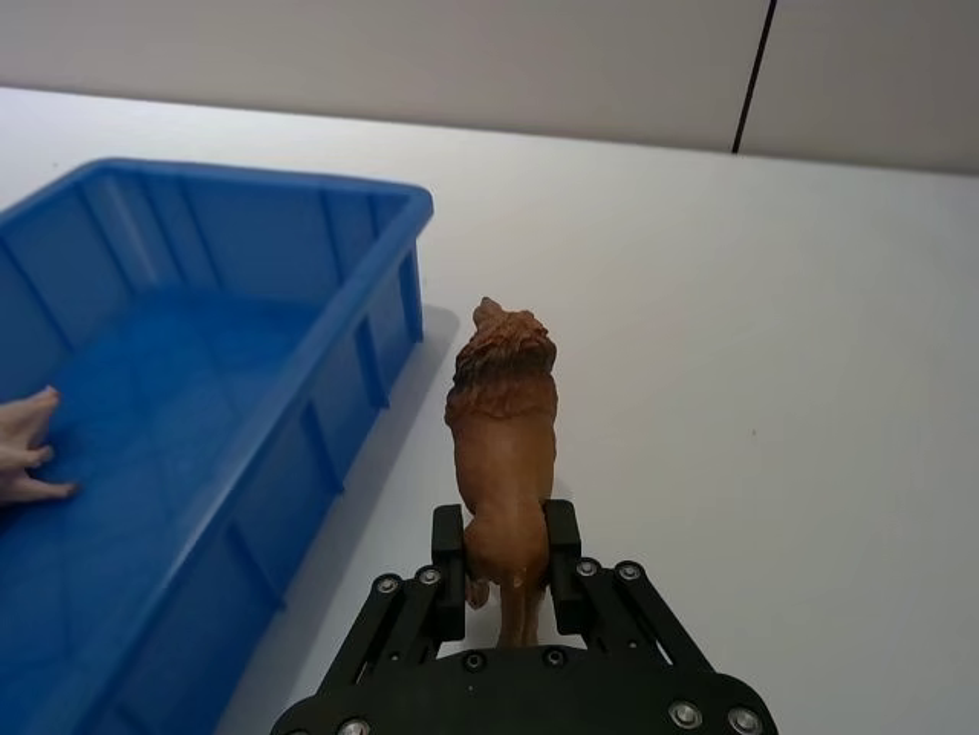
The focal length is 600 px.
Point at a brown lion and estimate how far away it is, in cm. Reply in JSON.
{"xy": [507, 412], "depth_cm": 17.1}
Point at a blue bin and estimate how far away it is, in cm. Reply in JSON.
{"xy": [274, 190], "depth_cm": 27.4}
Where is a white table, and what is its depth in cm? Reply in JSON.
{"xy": [796, 305], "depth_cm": 31.2}
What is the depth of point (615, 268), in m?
0.340
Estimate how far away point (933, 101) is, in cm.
39.4
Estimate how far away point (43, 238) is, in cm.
26.3
